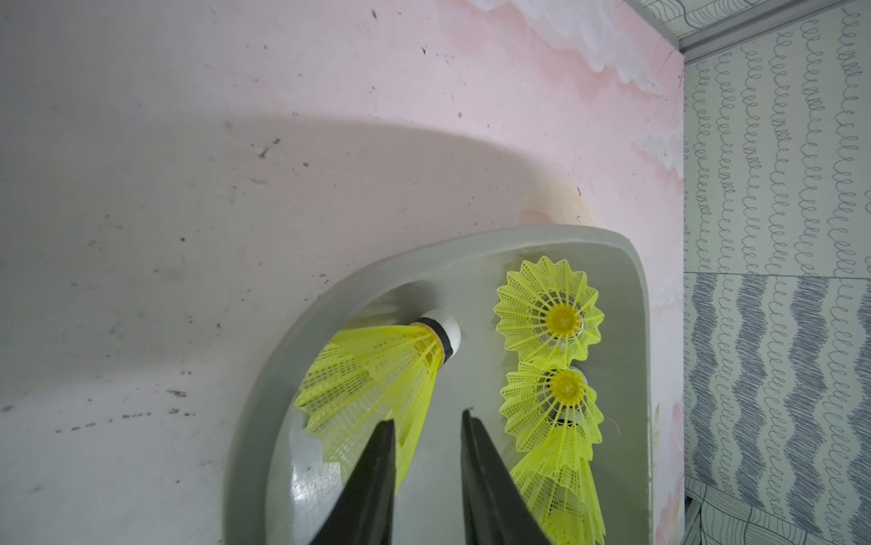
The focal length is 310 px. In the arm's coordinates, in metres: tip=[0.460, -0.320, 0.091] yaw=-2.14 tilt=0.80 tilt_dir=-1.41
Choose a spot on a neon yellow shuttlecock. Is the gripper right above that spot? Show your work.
Neon yellow shuttlecock: pixel (549, 313)
Going straight down, the gripper lands at: (344, 379)
Error right in the picture: about 0.126 m
Error up in the picture: about 0.025 m
Picture right, in the arm's axes = (cos(yaw), sin(yaw)) = (cos(-2.14), sin(-2.14)) = (-0.539, -0.842)
Picture up, in the arm's axes = (-sin(yaw), cos(yaw)) = (0.842, -0.539)
Move = error right * picture right + error up * picture up = 0.126 * (-0.539, -0.842) + 0.025 * (0.842, -0.539) = (-0.047, -0.120) m
Target = tip + move = (0.460, -0.320) + (-0.047, -0.120) = (0.413, -0.440) m
Distance to move = sqrt((-0.047)^2 + (-0.120)^2) = 0.129 m
Lined up (within 0.02 m)? 0.129 >= 0.02, so no
